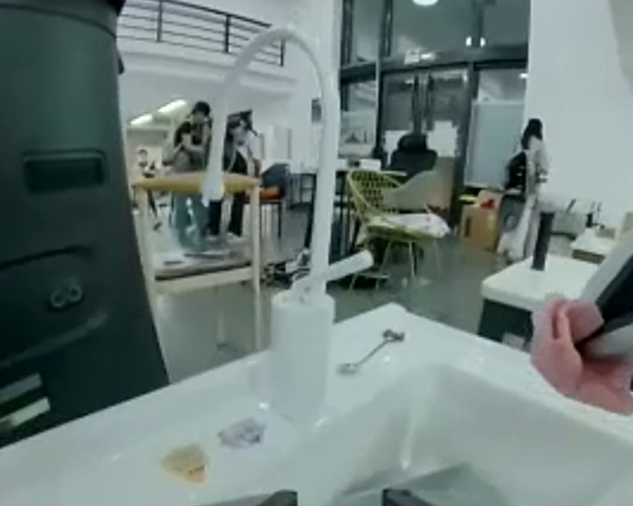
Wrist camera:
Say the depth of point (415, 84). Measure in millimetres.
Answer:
5999 mm
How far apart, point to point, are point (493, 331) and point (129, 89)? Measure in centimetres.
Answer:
647.7 cm
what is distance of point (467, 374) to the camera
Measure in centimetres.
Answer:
40.2 cm
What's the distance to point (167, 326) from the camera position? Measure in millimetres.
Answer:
1681 mm
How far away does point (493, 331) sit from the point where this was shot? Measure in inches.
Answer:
31.9 in
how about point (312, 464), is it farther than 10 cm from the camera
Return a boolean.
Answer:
True
